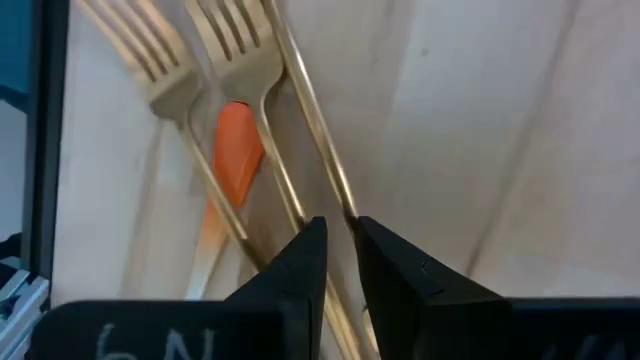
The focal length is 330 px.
Prompt: What distance is there between the spot at pixel (544,74) and the spot at pixel (590,211)? I need it in cm. Roughly is fine.
Response: 4 cm

Prompt: Where along the depth axis is the spot at pixel (464,113), counting from the camera? I need it in cm. Roughly is fine.
Response: 10 cm

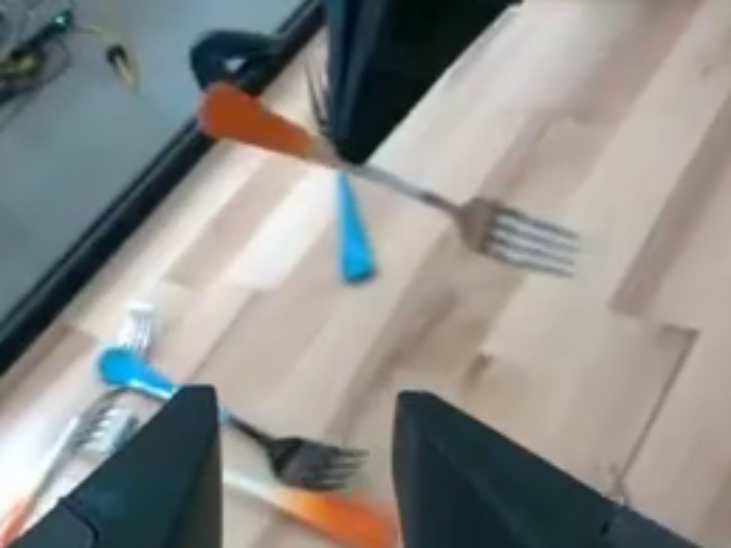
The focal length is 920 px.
Prompt: What distance is there between the spot at pixel (647,18) and the spot at pixel (114,57)? I need it in cm. Roughly is fine.
Response: 236 cm

Prompt: Where along the depth axis is the spot at pixel (647,18), counting from the camera? I need it in cm. Roughly is fine.
Response: 60 cm

